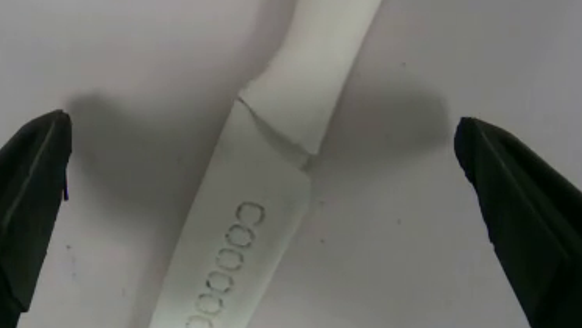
Camera distance of pixel (203, 303) in cm?
14.2
Camera distance of the knife @ (269, 175) in cm?
13.5
Camera distance of pixel (217, 208) in cm?
13.8
Camera distance of pixel (7, 133) in cm?
13.1
